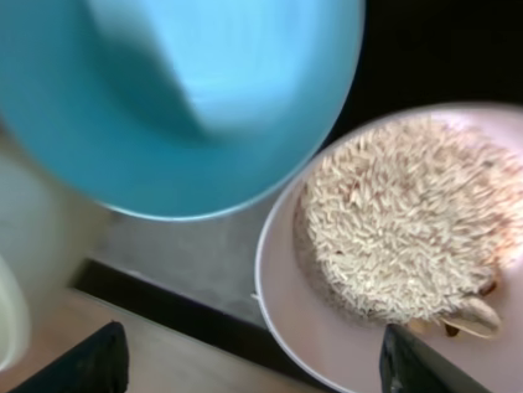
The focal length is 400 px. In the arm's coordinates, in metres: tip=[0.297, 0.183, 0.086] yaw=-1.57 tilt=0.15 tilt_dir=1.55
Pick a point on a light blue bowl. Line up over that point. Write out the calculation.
Light blue bowl: at (171, 174)
Going straight down, the gripper lands at: (279, 213)
Offset right in the image ≈ -0.039 m
Offset up in the image ≈ 0.021 m
Image right, in the arm's axes = (cos(yaw), sin(yaw)) = (cos(-1.57), sin(-1.57)) = (0.001, -1.000)
Image up, in the arm's axes = (-sin(yaw), cos(yaw)) = (1.000, 0.001)
Move = offset right · image right + offset up · image up = -0.039 · (0.001, -1.000) + 0.021 · (1.000, 0.001) = (0.021, 0.039) m
Target = tip + move = (0.297, 0.183) + (0.021, 0.039) = (0.318, 0.222) m
Distance to move = √(0.021² + 0.039²) = 0.044 m
Lined up to begin with (within 0.02 m)? 0.044 ≥ 0.02, so no
